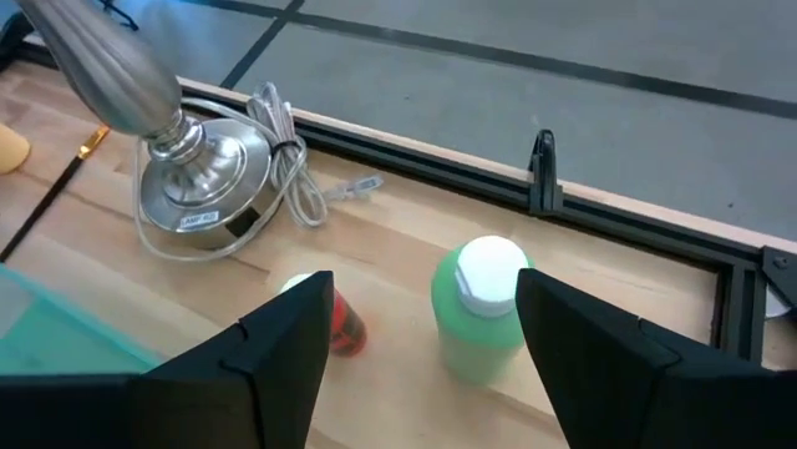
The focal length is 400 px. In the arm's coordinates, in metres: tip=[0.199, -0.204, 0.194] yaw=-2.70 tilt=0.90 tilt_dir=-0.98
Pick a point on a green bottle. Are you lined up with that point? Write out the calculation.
Green bottle: pixel (475, 281)
Where the gripper would land if it went straight down: (464, 391)
Offset right in the image ~ 0.012 m
Offset up in the image ~ 0.019 m
Image right, in the arm's axes = (cos(yaw), sin(yaw)) = (cos(-2.70), sin(-2.70)) = (-0.904, -0.427)
Image up, in the arm's axes = (-sin(yaw), cos(yaw)) = (0.427, -0.904)
Move = offset right * image right + offset up * image up = 0.012 * (-0.904, -0.427) + 0.019 * (0.427, -0.904) = (-0.003, -0.022) m
Goal = tip + move = (0.199, -0.204) + (-0.003, -0.022) = (0.196, -0.226) m
Distance to move = sqrt((-0.003)**2 + (-0.022)**2) = 0.022 m
Lined up (within 0.02 m)? 0.022 >= 0.02, so no
